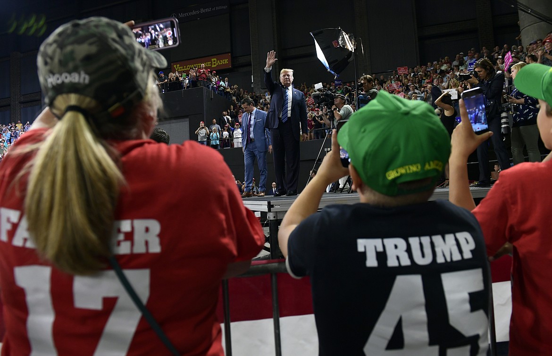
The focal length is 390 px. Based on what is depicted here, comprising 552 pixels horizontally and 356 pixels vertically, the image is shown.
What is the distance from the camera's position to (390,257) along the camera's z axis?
0.86 metres

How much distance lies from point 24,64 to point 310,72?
17.3m

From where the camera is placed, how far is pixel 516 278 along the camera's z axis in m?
1.16

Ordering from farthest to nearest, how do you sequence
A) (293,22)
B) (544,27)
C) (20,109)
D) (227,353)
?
1. (20,109)
2. (293,22)
3. (544,27)
4. (227,353)

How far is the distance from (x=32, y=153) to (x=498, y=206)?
45.2 inches

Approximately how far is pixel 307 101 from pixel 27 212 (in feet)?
49.7

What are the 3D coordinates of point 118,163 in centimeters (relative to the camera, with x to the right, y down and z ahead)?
(-31, -3, 77)

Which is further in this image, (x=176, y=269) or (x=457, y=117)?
(x=457, y=117)

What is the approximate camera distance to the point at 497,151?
5.30 meters

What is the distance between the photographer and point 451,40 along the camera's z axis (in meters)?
17.7

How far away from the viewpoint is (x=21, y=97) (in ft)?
77.3

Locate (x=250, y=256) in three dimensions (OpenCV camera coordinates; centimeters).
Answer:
(-6, 18, 91)

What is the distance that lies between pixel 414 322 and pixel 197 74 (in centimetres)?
1579

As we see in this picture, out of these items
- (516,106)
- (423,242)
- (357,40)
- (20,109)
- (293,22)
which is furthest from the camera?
(20,109)

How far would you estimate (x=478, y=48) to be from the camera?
1723 centimetres

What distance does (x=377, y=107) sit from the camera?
0.92 m

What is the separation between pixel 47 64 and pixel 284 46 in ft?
66.2

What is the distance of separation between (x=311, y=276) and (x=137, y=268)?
384 millimetres

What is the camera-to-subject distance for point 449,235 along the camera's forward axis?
89 centimetres

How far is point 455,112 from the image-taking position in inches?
223

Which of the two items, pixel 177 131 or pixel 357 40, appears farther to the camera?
pixel 177 131

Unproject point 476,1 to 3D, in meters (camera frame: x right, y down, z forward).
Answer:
(8.72, -7.70, 17.14)

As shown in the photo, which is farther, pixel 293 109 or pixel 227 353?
pixel 293 109
